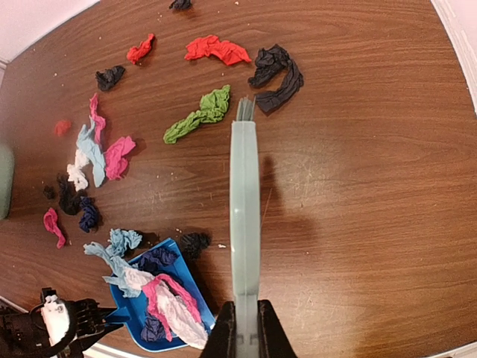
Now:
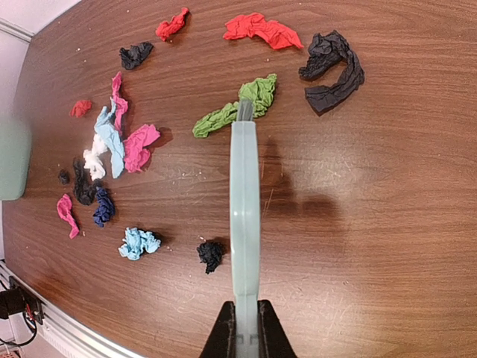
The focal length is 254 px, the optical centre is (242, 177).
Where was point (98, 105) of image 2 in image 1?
[77, 124]
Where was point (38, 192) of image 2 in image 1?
[23, 210]
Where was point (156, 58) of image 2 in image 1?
[127, 79]
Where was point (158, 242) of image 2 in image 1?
[140, 237]
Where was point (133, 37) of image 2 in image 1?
[106, 62]
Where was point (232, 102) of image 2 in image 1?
[194, 111]
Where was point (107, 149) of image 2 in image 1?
[89, 161]
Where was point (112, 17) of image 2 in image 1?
[86, 44]
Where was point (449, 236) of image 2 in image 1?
[394, 203]
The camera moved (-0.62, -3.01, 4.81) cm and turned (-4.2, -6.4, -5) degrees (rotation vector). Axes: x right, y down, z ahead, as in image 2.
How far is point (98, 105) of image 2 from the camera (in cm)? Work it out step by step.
Same point in image 1: (77, 124)
Lens distortion: too large to triangulate
Depth ≈ 35.0 cm
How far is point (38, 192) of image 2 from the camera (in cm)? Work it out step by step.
Same point in image 1: (23, 210)
Lens distortion: too large to triangulate
Depth ≈ 40.3 cm
